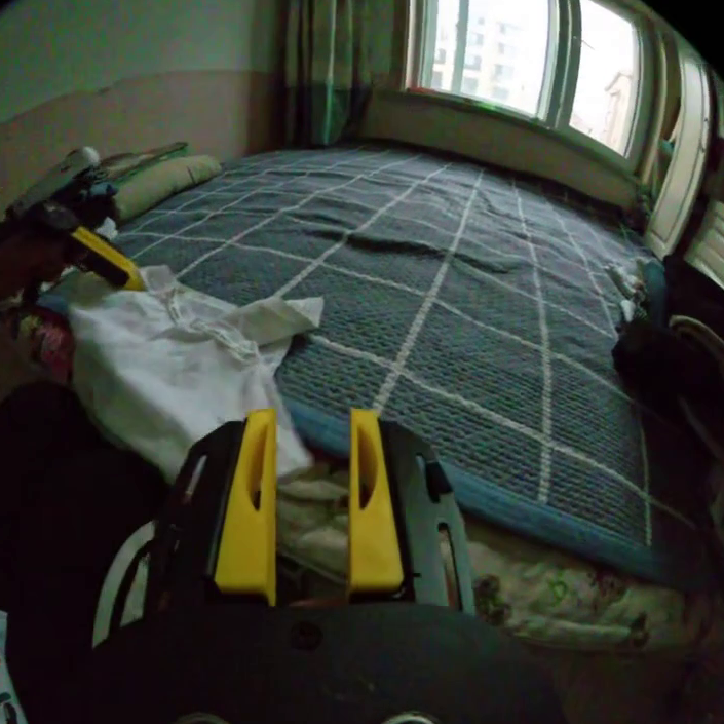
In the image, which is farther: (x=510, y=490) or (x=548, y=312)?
(x=548, y=312)

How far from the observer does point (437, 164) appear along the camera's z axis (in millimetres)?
1367

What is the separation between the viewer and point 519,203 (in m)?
1.059

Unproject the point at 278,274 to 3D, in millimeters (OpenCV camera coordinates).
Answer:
(-125, -138, 432)

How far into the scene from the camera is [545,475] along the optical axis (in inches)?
10.00

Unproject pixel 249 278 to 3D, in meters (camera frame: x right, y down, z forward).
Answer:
(-0.168, -0.132, 0.418)

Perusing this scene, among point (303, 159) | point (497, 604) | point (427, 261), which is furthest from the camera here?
point (303, 159)

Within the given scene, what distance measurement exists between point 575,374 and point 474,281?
0.230m

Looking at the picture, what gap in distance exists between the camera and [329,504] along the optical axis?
0.224 meters

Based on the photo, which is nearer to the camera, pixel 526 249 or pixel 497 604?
pixel 497 604

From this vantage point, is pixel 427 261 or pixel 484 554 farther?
pixel 427 261

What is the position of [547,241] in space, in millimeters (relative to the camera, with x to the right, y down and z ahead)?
(568, -383, 768)

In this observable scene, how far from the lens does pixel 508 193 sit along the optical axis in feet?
3.843

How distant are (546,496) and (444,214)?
2.444ft

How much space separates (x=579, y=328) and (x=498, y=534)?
1.416 feet

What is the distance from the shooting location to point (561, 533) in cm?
21.0

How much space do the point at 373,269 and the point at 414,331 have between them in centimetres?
15.7

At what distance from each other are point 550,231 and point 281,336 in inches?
40.07

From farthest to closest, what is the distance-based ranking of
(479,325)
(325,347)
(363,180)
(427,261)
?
(363,180) > (427,261) > (479,325) > (325,347)

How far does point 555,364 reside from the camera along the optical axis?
1.245 feet

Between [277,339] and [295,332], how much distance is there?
2.3 centimetres

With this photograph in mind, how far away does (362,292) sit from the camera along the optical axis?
1.384 ft

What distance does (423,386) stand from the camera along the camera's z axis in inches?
12.32
